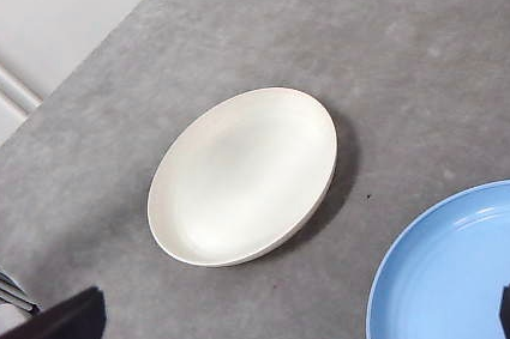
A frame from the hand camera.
In this image, the white plate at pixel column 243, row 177 sits on the gripper's left.
Moving straight along its axis, the tool tip reaches the level of the white plate after 39 cm.
